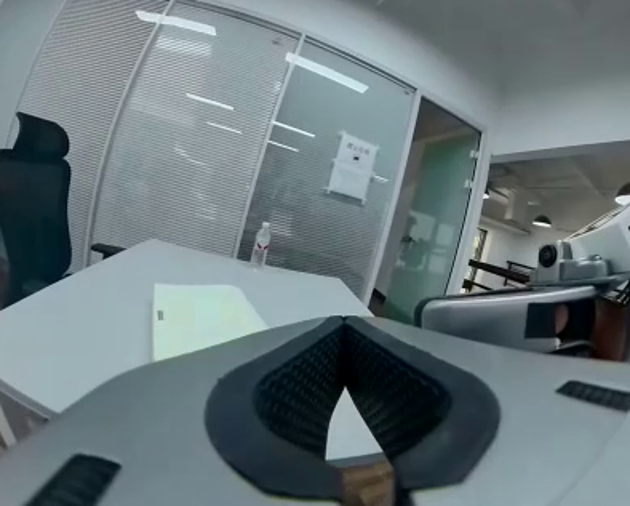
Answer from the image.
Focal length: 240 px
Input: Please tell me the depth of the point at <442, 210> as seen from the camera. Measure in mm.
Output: approximately 2290 mm
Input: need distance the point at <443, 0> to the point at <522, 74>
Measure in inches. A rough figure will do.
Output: approximately 48 in
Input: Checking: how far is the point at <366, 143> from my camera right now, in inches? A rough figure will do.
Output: approximately 67 in
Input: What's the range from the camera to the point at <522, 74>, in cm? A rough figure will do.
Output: approximately 159 cm
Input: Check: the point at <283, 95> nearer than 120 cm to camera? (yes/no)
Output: no
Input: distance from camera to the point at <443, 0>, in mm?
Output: approximately 1309 mm
